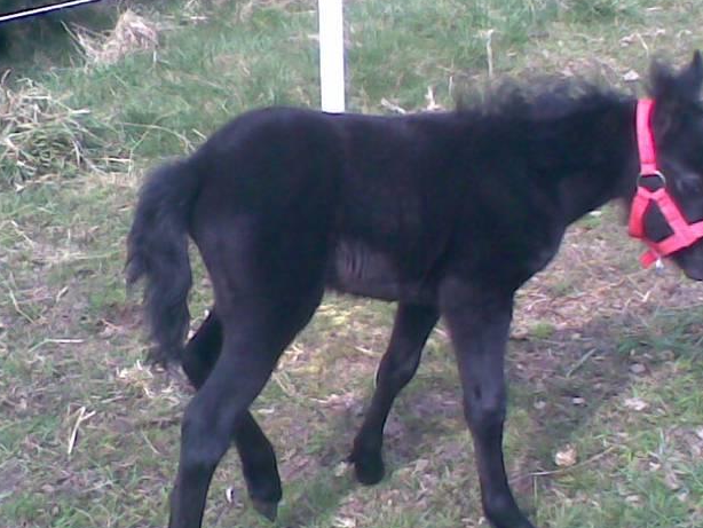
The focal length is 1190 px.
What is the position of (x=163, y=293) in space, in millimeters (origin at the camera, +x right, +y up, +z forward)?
(-528, -84, 3351)

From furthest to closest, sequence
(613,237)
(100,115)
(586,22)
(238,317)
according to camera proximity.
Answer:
1. (586,22)
2. (100,115)
3. (613,237)
4. (238,317)

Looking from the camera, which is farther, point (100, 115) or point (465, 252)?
point (100, 115)

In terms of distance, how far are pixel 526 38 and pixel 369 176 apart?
447 cm

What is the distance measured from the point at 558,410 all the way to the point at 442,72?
3.23m

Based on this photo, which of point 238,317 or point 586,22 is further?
point 586,22

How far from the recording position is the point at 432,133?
3.62m

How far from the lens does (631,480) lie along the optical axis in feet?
12.9

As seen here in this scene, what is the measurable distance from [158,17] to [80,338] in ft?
14.4

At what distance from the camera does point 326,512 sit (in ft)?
12.8

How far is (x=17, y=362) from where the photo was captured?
4.72m

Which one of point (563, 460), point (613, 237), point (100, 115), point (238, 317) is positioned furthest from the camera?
point (100, 115)

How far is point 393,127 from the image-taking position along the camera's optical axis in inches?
142

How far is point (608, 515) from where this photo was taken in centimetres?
378

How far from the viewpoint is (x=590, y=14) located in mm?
7950

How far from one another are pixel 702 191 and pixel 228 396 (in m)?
1.56

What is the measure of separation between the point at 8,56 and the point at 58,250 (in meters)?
3.69

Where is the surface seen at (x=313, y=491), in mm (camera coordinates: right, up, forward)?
(-129, -768, 4011)

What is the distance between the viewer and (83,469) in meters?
4.17

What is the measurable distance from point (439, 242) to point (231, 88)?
366 centimetres

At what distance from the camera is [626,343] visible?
4.71 meters

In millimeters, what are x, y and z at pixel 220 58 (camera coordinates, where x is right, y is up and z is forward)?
(-823, 1288, 7506)
